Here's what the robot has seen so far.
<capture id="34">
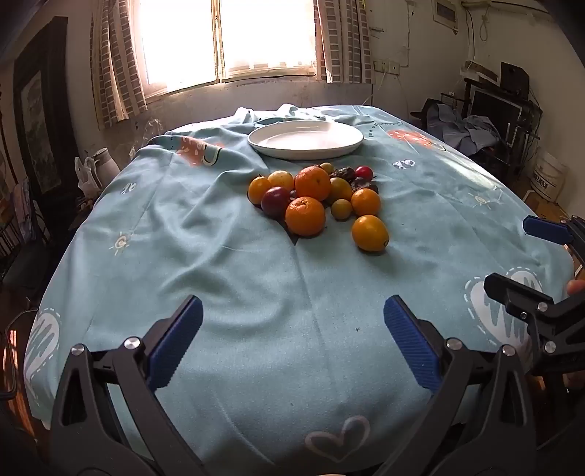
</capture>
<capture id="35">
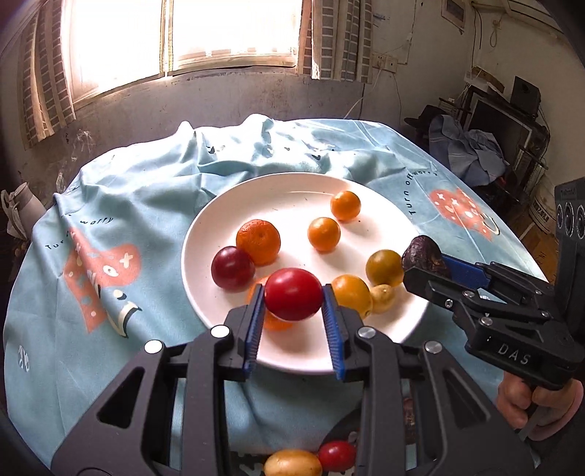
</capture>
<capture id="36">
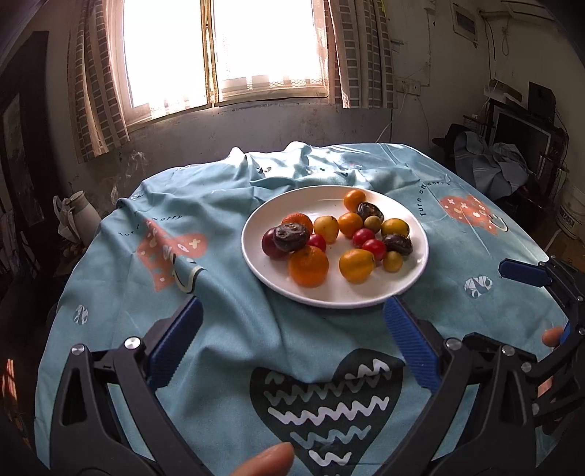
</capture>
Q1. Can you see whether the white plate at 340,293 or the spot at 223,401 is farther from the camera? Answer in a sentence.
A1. I think the white plate at 340,293.

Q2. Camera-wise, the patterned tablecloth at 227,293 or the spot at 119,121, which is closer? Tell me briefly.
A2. The patterned tablecloth at 227,293.

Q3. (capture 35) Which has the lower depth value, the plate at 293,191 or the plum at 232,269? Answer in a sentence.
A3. The nearer one is the plum.

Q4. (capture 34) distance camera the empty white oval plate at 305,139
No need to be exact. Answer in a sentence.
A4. The camera is 0.50m from the empty white oval plate at 305,139.

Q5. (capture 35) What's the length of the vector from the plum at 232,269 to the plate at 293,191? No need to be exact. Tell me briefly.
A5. Roughly 0.15m.

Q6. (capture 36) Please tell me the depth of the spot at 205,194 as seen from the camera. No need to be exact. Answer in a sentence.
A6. It's roughly 0.37m from the lens.

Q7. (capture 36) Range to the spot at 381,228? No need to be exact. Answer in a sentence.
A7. It's about 0.30m away.

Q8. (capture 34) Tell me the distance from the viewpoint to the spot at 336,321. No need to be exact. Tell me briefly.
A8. Roughly 0.17m.

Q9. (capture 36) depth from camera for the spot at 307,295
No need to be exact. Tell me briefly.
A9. 0.24m from the camera.

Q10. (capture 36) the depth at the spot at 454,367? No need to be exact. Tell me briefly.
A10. Looks like 0.05m.

